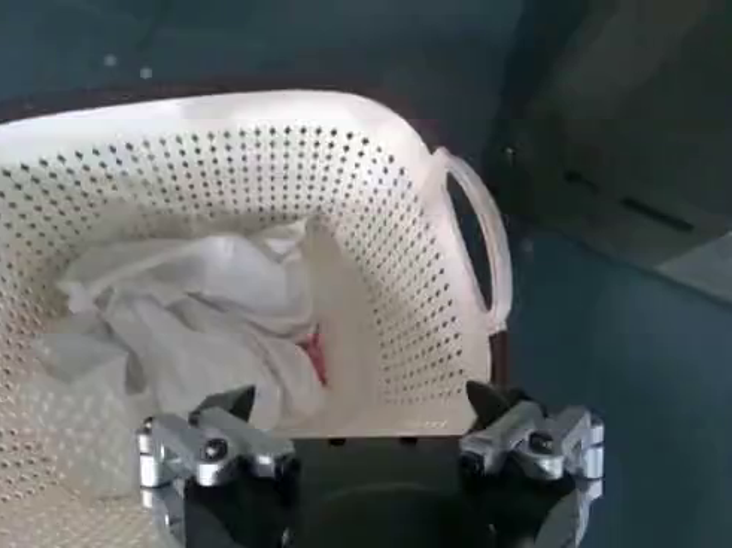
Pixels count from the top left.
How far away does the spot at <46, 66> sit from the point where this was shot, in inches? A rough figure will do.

17 inches

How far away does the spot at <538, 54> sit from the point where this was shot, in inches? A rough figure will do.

20 inches

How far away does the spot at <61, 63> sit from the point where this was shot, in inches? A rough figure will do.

17 inches

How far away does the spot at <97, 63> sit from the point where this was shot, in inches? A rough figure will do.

17 inches

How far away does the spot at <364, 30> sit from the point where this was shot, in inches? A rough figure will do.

19 inches

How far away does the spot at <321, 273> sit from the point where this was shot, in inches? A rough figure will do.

15 inches

